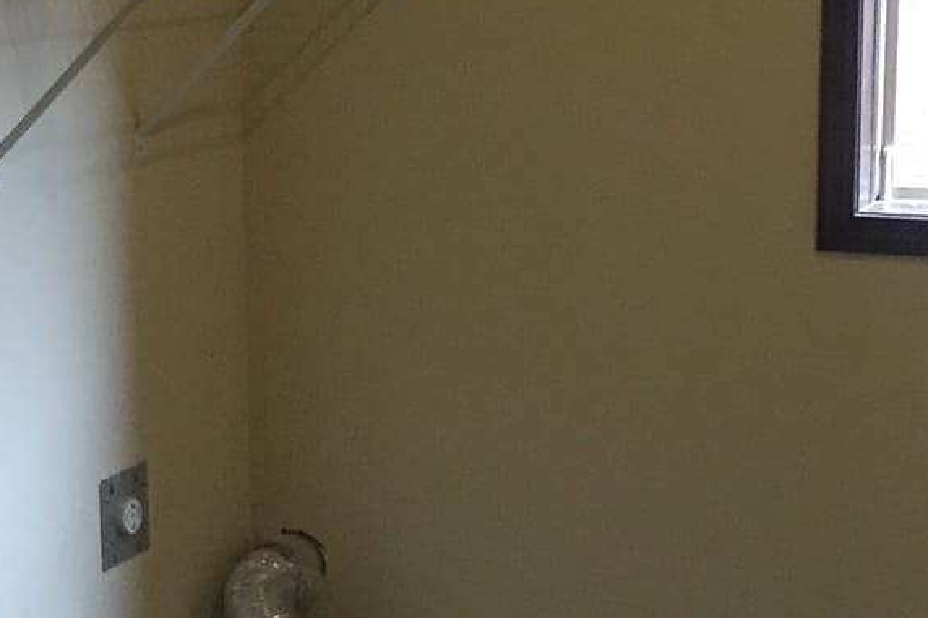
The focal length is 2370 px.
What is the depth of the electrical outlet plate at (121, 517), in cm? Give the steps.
Edges: (122, 468), (126, 564)
True size ≈ 13.1 cm
Apparent size = √((126 − 122)² + (564 − 468)²) = 96 px
Depth = focal length × true size / apparent size = 2370 × 13.1 / 96 = 323.4 cm
